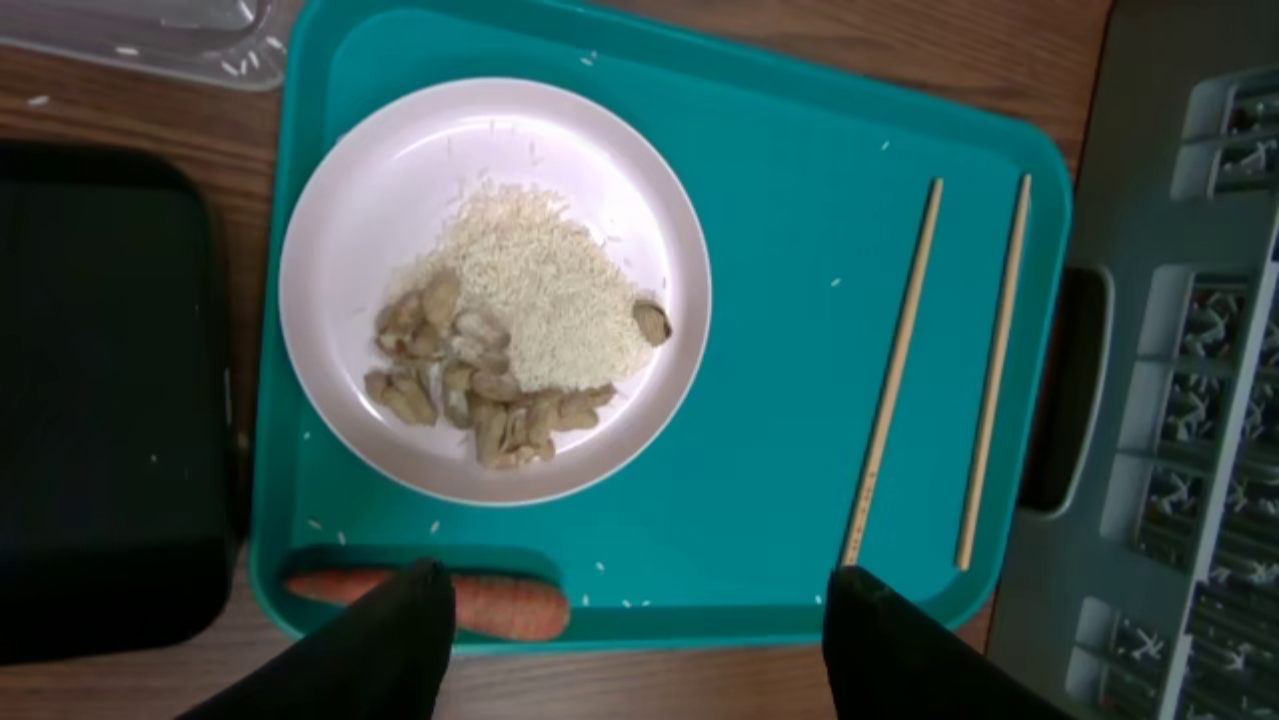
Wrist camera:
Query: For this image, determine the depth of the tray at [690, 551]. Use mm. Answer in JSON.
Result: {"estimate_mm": 349}
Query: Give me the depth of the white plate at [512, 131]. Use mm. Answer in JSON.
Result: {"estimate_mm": 286}
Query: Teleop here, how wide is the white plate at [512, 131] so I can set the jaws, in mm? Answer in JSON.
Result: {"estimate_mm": 186}
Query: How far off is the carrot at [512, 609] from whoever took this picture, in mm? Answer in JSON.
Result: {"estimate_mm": 303}
